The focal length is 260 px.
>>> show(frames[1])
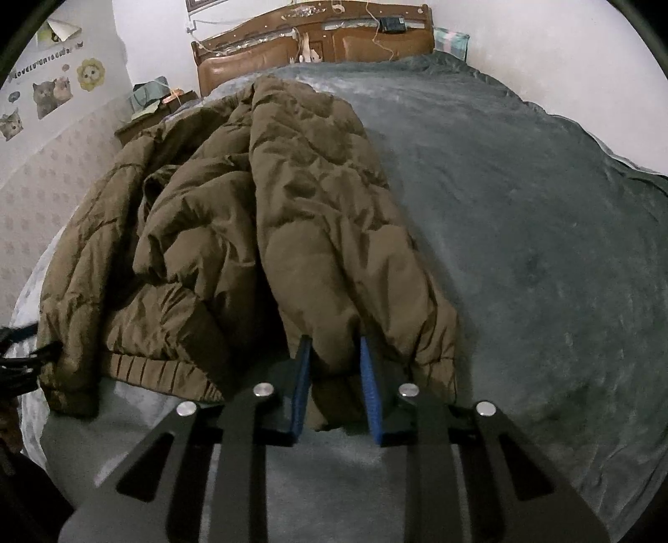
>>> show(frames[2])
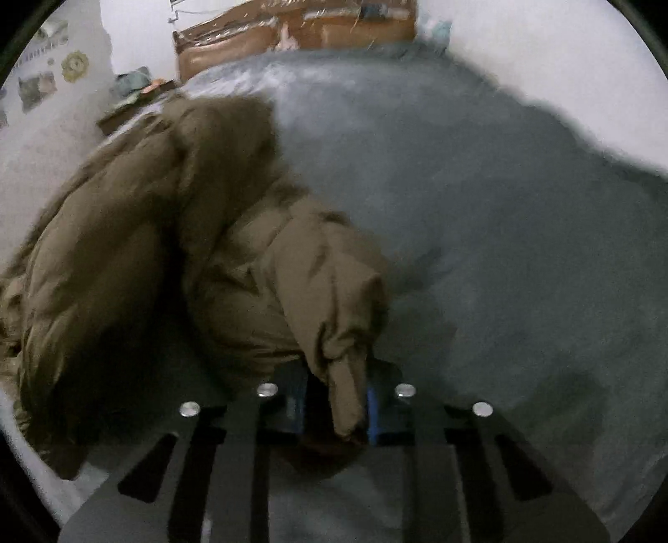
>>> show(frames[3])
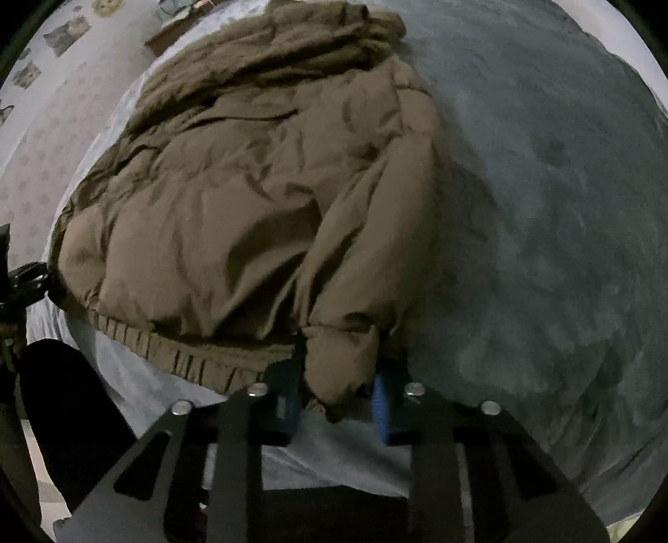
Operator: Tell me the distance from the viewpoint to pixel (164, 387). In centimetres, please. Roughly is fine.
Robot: 18
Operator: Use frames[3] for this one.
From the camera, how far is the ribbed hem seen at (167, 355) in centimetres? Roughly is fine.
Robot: 14
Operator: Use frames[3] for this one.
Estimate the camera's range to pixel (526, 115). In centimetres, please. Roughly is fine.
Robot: 18
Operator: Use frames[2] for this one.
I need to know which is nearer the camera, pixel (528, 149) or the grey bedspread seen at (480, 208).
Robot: grey bedspread seen at (480, 208)
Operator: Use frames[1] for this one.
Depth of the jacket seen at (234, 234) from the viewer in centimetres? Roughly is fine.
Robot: 14
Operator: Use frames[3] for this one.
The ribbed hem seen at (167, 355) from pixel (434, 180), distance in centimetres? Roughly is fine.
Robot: 19
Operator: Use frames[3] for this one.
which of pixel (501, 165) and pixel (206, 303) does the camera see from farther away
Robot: pixel (501, 165)
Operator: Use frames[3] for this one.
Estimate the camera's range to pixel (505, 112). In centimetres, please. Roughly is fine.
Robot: 18
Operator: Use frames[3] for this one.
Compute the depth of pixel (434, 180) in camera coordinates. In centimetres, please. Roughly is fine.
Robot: 11
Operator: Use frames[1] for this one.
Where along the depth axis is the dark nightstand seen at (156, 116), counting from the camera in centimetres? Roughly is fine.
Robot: 123
